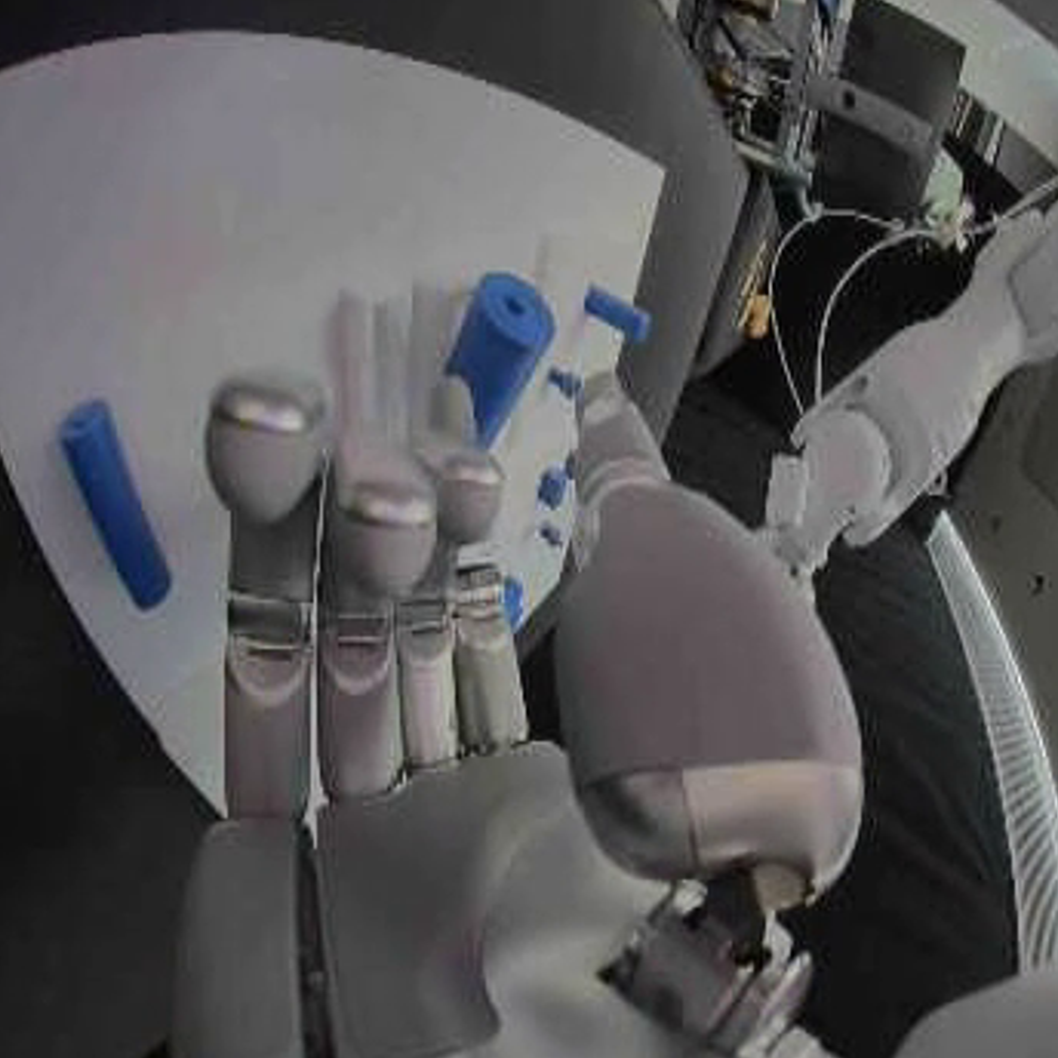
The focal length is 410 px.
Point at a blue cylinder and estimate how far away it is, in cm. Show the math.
Location: (493, 352)
Endpoints: (456, 338), (533, 377)
Size in the image = sqrt((533 - 456)**2 + (377 - 338)**2) = 86 px
Actual size ~ 3.3 cm
Depth = focal length * actual size / size in the image = 410 * 3.3 / 86 = 15.7 cm
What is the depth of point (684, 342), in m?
0.562
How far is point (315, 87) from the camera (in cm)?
8.4
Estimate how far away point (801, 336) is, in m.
2.080
